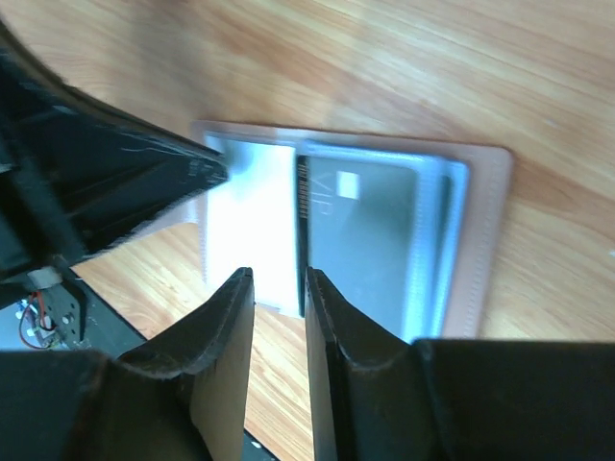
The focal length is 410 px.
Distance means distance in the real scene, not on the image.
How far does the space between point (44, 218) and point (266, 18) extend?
12.4 centimetres

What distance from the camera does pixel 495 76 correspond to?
144 millimetres

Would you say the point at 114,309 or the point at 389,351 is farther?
the point at 114,309

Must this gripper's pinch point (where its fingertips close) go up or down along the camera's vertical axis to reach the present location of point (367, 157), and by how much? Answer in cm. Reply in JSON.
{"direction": "up", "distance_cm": 4.7}

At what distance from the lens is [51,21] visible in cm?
25.5

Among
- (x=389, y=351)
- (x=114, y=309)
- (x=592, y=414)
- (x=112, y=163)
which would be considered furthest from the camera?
(x=114, y=309)

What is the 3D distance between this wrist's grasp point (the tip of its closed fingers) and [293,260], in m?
0.074

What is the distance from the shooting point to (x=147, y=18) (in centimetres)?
21.3

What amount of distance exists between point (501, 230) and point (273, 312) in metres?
0.137

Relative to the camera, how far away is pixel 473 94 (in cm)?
15.0

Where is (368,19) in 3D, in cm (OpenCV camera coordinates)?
(2.3, -8.0, 15.7)

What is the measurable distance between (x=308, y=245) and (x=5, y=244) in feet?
0.421

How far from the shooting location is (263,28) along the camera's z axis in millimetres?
181

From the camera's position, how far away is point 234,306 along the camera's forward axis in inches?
4.09

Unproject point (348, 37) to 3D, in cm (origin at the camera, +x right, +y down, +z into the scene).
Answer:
(1.6, -7.6, 16.4)

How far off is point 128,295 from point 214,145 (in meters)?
0.182

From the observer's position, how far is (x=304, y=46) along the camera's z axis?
0.175 m

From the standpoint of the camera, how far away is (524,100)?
143mm

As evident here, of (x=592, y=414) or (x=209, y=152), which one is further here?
(x=209, y=152)

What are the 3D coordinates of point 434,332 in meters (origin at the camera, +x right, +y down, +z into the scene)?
(0.057, 0.046, 0.190)

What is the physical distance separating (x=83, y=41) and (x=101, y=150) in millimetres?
132

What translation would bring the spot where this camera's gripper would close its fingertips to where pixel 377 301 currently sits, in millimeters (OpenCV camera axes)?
(49, 16, 47)

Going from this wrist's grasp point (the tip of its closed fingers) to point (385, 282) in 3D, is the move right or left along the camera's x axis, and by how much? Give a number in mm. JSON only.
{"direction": "right", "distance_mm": 52}

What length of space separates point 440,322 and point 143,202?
14.5cm

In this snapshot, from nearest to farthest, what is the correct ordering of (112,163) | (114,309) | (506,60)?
(506,60), (112,163), (114,309)

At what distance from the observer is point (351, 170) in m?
0.176

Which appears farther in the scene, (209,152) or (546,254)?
(209,152)
